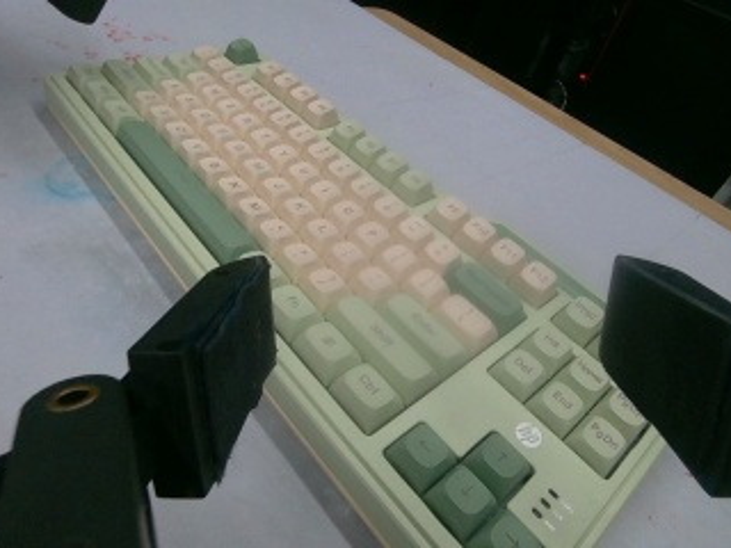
For moving the keyboard at [464, 421] to the green space bar at [227, 238], state the direction in the image: up or down.
Answer: up
With fingers that open to 0.04 metres, is the Ctrl key at [364, 393] too wide for the gripper to close around it?
Answer: nope
Does the green space bar at [227, 238] appear to the left or to the right of the Ctrl key at [364, 393] in the frame?
Answer: left
The green space bar at [227, 238] is the target. Which way does the keyboard at [464, 421] have to move in the image to reach it, right or left?
Answer: left
Measured from the Ctrl key at [364, 393], is the green space bar at [227, 238] up or down in the camera frame?
Answer: up
